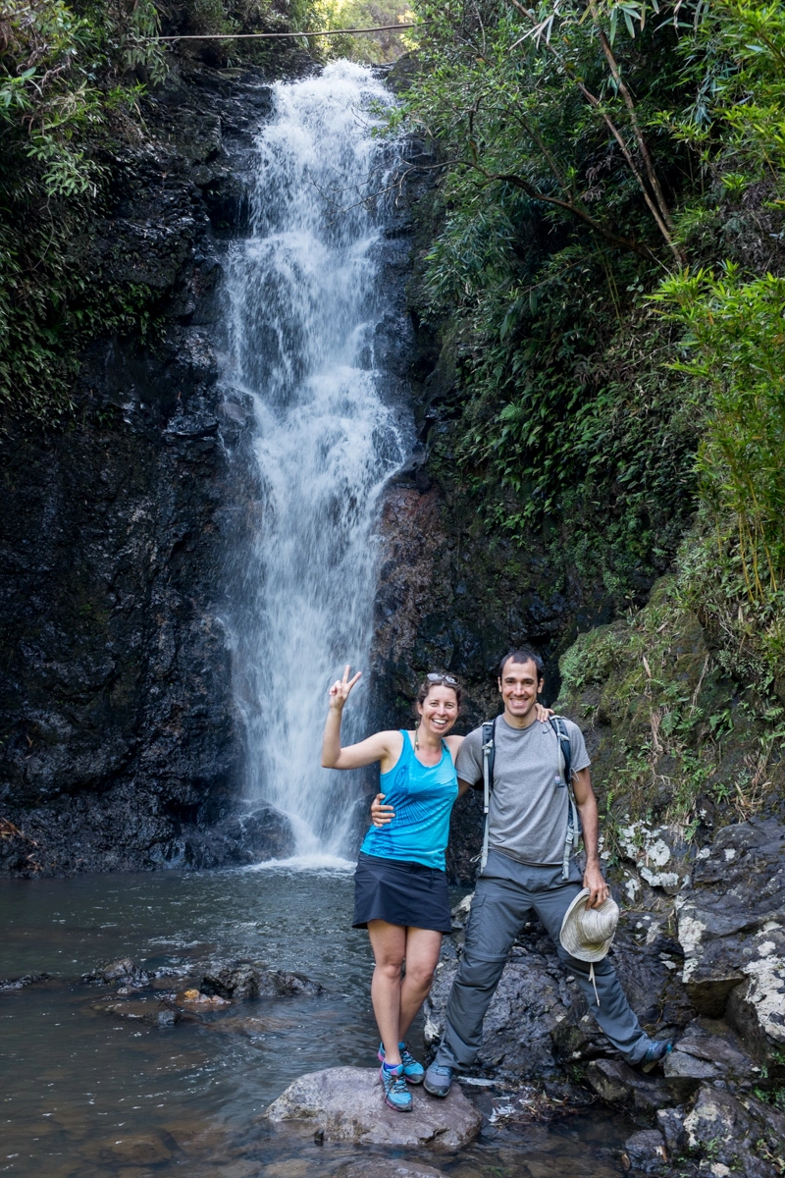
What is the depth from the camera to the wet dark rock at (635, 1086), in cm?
369.1
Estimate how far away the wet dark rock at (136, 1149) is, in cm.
340.0
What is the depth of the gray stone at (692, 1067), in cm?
344.1
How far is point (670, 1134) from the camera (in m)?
3.30
